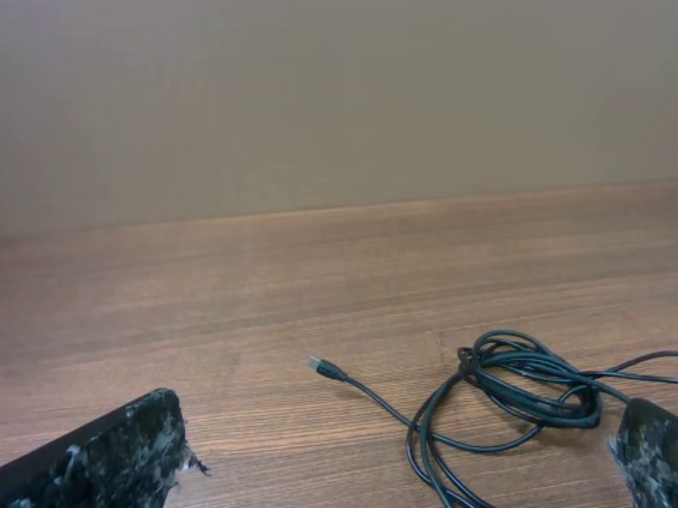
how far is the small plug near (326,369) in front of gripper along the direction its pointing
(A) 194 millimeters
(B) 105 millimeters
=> A
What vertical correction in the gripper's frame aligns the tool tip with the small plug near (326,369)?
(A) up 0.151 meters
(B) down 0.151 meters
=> B
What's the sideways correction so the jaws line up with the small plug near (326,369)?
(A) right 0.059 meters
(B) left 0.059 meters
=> B
